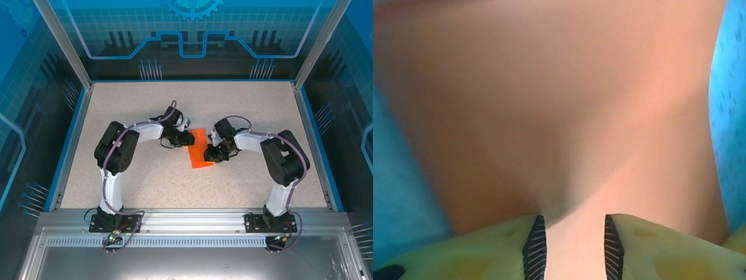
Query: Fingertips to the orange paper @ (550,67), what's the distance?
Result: About 0.044 m
